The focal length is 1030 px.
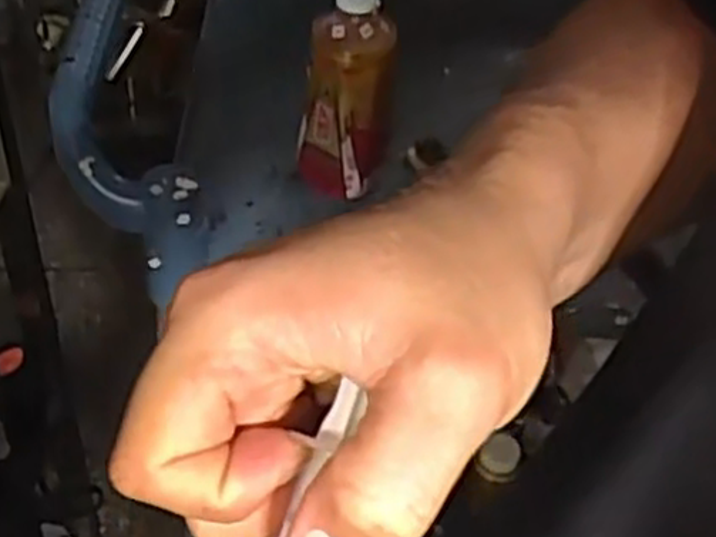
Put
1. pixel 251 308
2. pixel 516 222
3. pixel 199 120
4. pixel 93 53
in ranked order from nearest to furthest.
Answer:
pixel 251 308 → pixel 516 222 → pixel 93 53 → pixel 199 120

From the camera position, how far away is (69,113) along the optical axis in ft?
2.398

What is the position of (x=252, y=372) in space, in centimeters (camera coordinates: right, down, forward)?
(-2.5, 2.4, 23.8)

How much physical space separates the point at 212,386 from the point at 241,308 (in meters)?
0.020

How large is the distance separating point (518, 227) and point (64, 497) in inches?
42.63

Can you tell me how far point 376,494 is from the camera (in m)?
0.217

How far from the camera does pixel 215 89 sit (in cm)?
86.8

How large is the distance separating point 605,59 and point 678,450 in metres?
0.149

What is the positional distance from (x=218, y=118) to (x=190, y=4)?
1.055 meters

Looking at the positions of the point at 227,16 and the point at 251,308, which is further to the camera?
the point at 227,16

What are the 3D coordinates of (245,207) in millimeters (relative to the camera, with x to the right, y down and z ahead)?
(-92, -49, 834)

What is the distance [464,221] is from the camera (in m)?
0.259

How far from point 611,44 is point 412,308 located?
0.600 ft

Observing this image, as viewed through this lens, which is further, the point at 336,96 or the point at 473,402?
the point at 336,96

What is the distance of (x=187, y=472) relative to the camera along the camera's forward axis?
22.9 cm

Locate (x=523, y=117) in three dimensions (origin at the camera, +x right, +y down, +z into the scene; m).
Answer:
(0.047, -0.044, 0.311)

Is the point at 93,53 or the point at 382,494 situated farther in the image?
the point at 93,53

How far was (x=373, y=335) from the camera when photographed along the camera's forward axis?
23.2cm

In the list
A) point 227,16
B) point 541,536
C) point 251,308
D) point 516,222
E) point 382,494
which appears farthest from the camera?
point 227,16

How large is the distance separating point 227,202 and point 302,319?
0.603 metres

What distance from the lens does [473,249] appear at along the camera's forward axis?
0.252 m

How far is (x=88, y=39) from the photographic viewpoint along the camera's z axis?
780 millimetres

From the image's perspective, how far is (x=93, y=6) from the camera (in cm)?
79.7
